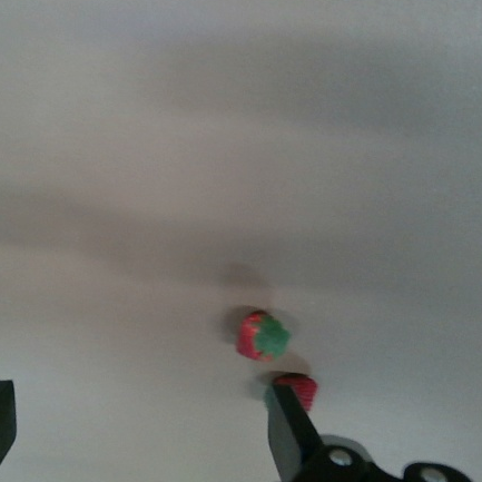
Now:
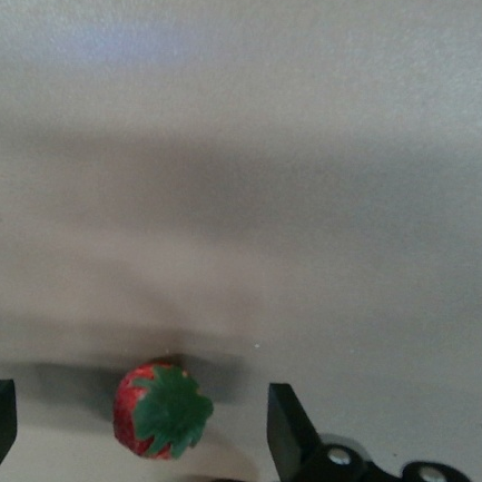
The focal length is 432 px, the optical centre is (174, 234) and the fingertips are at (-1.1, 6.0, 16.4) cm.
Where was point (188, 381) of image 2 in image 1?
[277, 323]
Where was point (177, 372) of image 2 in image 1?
[271, 318]
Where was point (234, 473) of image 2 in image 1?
[297, 369]
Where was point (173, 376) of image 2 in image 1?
[271, 321]
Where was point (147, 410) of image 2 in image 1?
[260, 338]
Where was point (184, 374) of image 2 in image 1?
[276, 320]
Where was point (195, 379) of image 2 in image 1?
[279, 321]
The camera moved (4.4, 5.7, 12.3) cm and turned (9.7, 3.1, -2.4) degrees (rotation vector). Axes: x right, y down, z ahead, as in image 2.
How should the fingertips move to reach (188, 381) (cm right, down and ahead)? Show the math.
In image 1: (277, 323)
Lens distortion: small
With the camera's turn undone = (277, 323) rotated by (-9.7, -3.1, 2.4) degrees = (252, 405)
Disparity in x = 252 − 188 = 64 px
Pixels from centre = 252 − 174 = 78 px
Depth = (focal length × move right − pixels from centre × move ahead) ÷ disparity = (432 × 4.4 − 78 × 12.3) ÷ 64 = (1900.8 − 959.4) ÷ 64 = 941.4 ÷ 64 = 14.7 cm
Right of the camera = (x − centre x) × depth ÷ focal length = (188 − 174) × 14.7 ÷ 432 = 0.5 cm
Down from the camera = (y − centre y) × depth ÷ focal length = (381 − 234) × 14.7 ÷ 432 = 5.0 cm
Offset = (right, down, depth) − fingertips = (0.5, 5.0, 14.7) − (-1.1, 6.0, 16.4) = (1.6, -1.0, -1.7) cm
Between the fingers? maybe
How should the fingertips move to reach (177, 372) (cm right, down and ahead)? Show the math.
In image 1: (271, 318)
Lens distortion: small
With the camera's turn undone = (271, 318) rotated by (-9.7, -3.1, 2.4) degrees = (246, 400)
Disparity in x = 246 − 177 = 69 px
Pixels from centre = 246 − 174 = 72 px
Depth = (focal length × move right − pixels from centre × move ahead) ÷ disparity = (432 × 4.4 − 72 × 12.3) ÷ 69 = (1900.8 − 885.6) ÷ 69 = 1015.2 ÷ 69 = 14.7 cm
Right of the camera = (x − centre x) × depth ÷ focal length = (177 − 174) × 14.7 ÷ 432 = 0.1 cm
Down from the camera = (y − centre y) × depth ÷ focal length = (372 − 234) × 14.7 ÷ 432 = 4.7 cm
Offset = (right, down, depth) − fingertips = (0.1, 4.7, 14.7) − (-1.1, 6.0, 16.4) = (1.2, -1.3, -1.7) cm
Between the fingers? maybe
